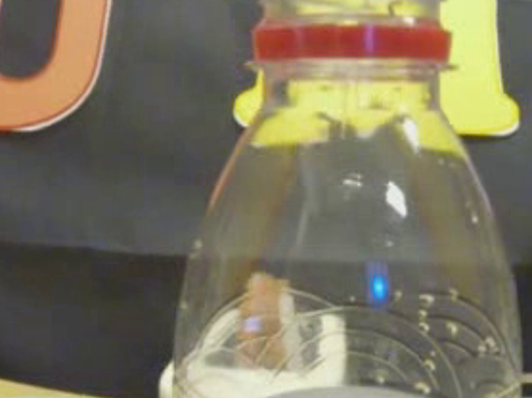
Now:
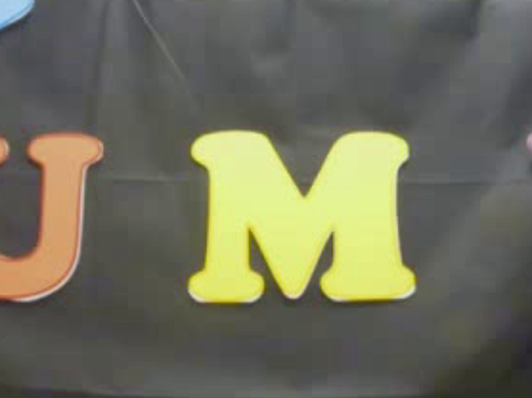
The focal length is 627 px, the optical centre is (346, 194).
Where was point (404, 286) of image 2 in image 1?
[505, 120]
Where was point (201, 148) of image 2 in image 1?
out of view
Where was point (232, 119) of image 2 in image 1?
out of view
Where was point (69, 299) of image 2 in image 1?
[82, 127]
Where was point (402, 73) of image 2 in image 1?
out of view
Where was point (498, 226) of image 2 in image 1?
out of view
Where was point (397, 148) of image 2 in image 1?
out of view
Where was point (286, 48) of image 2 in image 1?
out of view
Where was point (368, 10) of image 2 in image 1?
out of view
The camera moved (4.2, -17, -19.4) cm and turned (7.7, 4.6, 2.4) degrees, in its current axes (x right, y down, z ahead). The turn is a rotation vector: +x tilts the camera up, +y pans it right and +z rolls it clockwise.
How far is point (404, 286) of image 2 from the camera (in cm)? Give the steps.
In image 1: (505, 120)
Lens distortion: too large to triangulate
Estimated depth ≈ 96.0 cm
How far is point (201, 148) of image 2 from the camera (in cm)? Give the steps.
In image 1: out of view, so can't triangulate
Estimated depth ≈ 97.7 cm
